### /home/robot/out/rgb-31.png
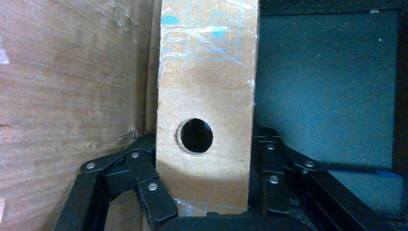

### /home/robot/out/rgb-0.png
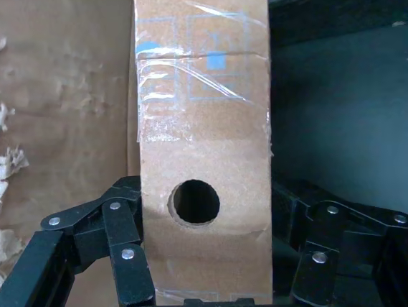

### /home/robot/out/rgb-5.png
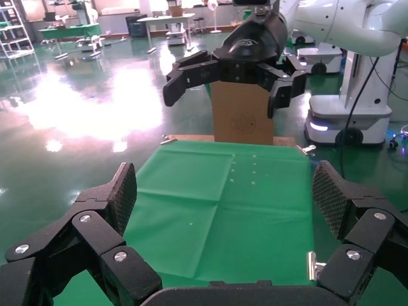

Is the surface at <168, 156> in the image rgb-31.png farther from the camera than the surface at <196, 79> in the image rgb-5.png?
no

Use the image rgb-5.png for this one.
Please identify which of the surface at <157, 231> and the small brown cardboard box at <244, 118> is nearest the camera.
the surface at <157, 231>

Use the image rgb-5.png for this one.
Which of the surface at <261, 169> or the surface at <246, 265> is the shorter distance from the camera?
the surface at <246, 265>

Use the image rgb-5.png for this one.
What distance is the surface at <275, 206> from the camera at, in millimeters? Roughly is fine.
roughly 788 mm

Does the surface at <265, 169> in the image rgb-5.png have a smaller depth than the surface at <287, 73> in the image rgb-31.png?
no

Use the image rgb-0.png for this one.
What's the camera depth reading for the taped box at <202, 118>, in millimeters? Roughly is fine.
roughly 121 mm

